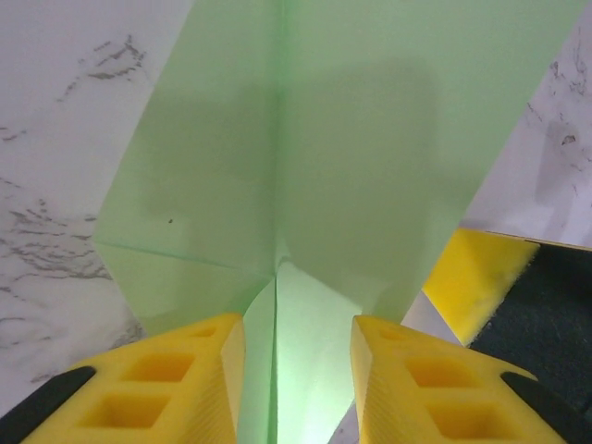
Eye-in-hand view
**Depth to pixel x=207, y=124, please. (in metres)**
0.099 metres

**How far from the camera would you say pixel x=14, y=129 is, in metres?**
0.077 metres

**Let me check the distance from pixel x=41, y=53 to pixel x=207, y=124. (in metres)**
0.039 metres

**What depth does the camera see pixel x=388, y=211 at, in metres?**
0.110 metres

